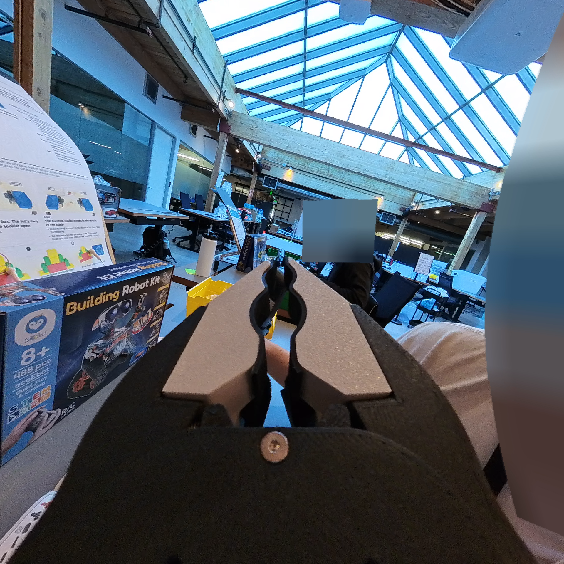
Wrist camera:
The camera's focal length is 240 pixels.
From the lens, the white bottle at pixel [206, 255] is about one thousand one hundred thirty-seven millimetres away.
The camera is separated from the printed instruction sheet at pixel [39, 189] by three hundred ninety-three millimetres.
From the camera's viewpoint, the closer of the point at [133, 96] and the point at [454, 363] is the point at [454, 363].
